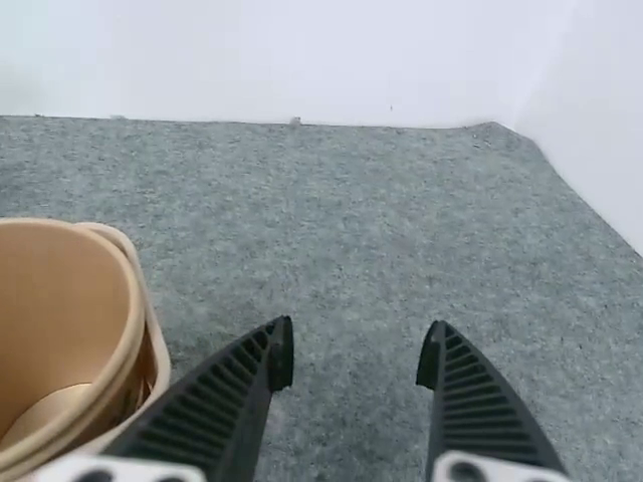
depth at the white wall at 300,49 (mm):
484
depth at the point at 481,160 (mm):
501
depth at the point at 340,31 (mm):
479
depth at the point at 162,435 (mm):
83
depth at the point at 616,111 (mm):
473
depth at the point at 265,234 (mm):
378
